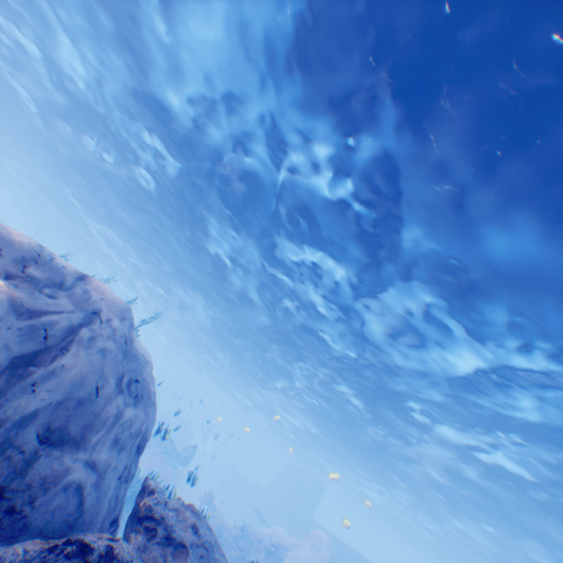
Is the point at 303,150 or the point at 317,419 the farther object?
the point at 317,419

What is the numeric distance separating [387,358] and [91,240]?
112 feet

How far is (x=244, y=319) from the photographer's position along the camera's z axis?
21750 mm

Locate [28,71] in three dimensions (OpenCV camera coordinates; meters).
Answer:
(-14.49, -12.02, 16.12)

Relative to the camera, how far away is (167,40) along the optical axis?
959cm

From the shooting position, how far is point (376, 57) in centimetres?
664

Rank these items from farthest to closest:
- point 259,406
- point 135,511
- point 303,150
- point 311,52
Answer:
point 259,406
point 303,150
point 311,52
point 135,511

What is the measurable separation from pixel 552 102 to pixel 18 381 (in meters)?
10.2

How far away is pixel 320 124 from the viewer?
845 centimetres

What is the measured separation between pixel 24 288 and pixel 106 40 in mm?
12349

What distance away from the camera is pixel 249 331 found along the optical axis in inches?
893

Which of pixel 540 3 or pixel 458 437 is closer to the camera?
pixel 540 3

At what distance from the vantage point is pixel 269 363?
2497cm

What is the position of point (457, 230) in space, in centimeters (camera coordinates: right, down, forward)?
(511, -149, 816)

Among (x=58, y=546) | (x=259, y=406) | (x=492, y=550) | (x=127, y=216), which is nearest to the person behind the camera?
(x=58, y=546)

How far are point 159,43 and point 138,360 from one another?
35.1 feet

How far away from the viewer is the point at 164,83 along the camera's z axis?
1089 cm

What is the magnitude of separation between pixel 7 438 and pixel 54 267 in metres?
2.85

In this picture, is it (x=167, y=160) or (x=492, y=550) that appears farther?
(x=492, y=550)

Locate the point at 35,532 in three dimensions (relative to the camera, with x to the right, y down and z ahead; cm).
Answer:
(-301, 308, 345)

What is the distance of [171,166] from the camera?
14.2 meters

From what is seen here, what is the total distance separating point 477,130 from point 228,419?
242 feet

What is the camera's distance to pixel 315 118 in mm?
8414
